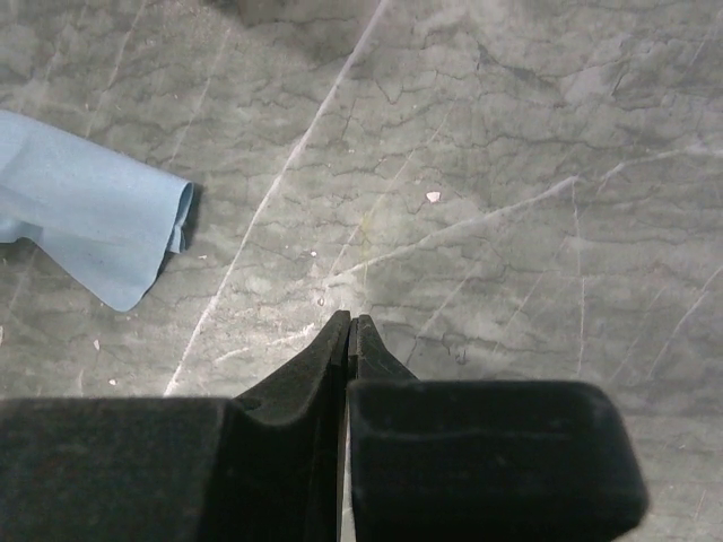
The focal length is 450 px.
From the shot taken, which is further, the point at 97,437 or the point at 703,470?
the point at 703,470

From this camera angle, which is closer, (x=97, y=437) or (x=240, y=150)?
(x=97, y=437)

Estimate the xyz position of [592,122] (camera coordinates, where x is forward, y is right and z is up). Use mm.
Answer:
(141, 71, 46)

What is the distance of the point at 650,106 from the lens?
137 mm

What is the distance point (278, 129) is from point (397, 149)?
0.04 meters

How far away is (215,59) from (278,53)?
0.02m

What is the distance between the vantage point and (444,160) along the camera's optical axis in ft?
0.49

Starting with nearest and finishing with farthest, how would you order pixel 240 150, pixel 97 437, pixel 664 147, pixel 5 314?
pixel 97 437
pixel 664 147
pixel 240 150
pixel 5 314

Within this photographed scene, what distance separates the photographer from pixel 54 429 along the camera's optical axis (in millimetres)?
39

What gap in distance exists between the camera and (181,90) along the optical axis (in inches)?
6.30

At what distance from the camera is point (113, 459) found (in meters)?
0.04

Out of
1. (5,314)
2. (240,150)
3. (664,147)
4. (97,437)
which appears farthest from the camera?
(5,314)

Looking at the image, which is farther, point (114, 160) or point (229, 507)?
point (114, 160)

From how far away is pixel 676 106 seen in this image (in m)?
0.14

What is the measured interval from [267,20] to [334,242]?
0.08m

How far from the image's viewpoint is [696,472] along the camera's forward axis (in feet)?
0.52

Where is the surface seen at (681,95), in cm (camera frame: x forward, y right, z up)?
(13.5, 9.6, 5.3)

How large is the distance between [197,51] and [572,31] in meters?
0.13

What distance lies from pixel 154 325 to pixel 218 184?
0.216 feet

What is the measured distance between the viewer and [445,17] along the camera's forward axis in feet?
0.46

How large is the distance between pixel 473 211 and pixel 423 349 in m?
0.05

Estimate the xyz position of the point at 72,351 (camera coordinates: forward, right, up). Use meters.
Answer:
(0.191, -0.129, -0.036)

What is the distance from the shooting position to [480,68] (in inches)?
5.62
